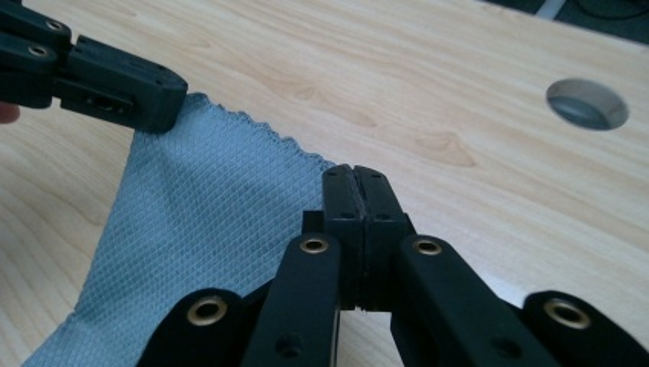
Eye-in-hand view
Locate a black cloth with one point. I can't see the black cloth here.
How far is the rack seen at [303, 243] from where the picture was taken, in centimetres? I can't answer that: there isn't a rack in the photo.
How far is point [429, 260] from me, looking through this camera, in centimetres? Roughly 6.6 cm.
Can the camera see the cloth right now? Yes.
